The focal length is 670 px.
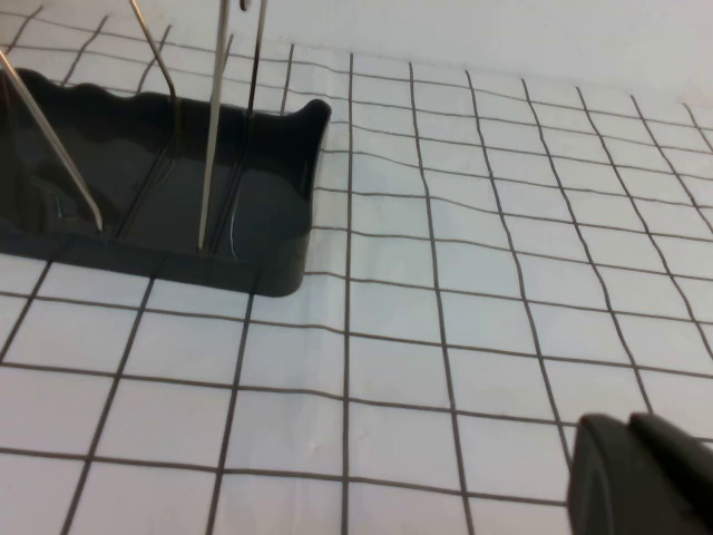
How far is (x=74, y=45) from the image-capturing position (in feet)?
1.614

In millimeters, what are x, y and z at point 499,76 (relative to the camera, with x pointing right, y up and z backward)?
(122, 174, -573)

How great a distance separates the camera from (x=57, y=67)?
46.7cm

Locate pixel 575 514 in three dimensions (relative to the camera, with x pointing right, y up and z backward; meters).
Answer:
(0.038, -0.040, -0.116)

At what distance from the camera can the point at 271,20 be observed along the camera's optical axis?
54.9 centimetres

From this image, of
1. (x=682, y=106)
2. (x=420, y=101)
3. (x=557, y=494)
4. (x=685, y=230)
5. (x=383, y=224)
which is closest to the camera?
(x=557, y=494)

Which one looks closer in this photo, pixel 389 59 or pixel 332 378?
pixel 332 378

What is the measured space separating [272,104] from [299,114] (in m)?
0.063

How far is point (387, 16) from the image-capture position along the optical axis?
547 mm

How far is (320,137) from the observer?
0.427m

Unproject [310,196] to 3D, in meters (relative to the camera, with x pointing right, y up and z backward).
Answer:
(-0.026, 0.051, -0.399)

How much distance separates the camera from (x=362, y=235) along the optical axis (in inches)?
15.23

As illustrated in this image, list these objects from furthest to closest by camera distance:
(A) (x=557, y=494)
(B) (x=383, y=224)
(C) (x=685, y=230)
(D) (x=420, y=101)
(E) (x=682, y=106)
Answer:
(E) (x=682, y=106), (D) (x=420, y=101), (C) (x=685, y=230), (B) (x=383, y=224), (A) (x=557, y=494)

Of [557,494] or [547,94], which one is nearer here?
[557,494]

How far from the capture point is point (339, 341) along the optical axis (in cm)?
32.4

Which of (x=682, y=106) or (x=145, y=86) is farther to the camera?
(x=682, y=106)

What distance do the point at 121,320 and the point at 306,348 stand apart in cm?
8.6

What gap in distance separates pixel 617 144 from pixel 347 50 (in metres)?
0.229

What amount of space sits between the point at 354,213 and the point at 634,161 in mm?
239

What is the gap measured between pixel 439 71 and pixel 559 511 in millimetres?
391

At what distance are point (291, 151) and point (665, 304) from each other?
0.794 ft

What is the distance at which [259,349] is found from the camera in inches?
12.28

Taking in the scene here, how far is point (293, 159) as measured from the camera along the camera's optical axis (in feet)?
1.411
